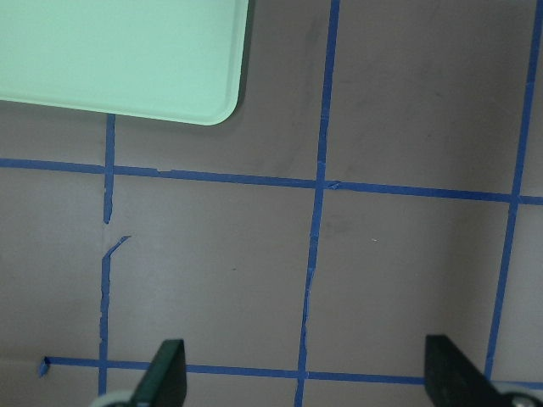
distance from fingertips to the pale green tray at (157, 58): 38.2 centimetres.
